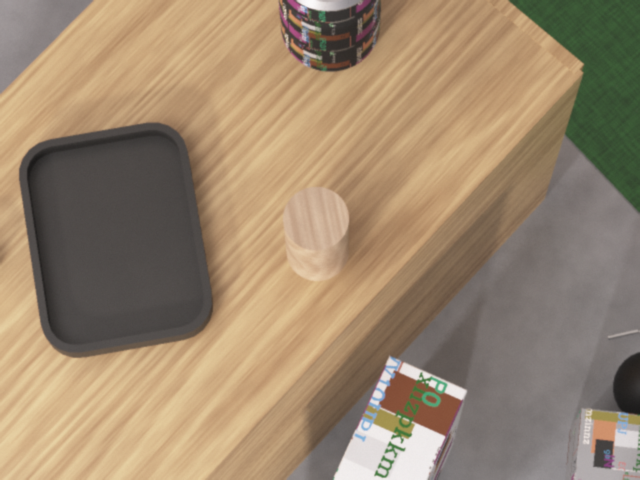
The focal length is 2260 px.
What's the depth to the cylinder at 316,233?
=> It's 139 cm away.
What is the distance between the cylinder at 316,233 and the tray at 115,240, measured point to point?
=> Approximately 15 cm.
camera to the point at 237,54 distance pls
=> Roughly 150 cm.
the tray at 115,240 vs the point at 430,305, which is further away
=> I think the point at 430,305.
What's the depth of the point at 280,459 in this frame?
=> The camera is 163 cm from the point at 280,459.
